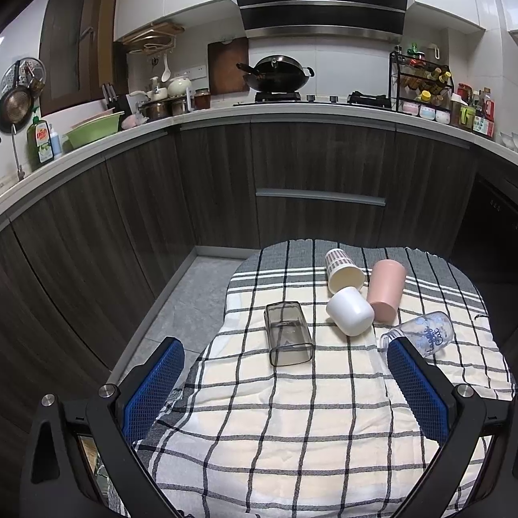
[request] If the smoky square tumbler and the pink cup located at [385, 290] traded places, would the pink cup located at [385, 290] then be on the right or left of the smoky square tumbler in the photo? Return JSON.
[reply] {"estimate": "left"}
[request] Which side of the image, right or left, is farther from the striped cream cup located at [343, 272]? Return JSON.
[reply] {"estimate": "left"}
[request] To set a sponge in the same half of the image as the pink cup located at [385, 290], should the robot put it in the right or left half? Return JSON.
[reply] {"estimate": "right"}
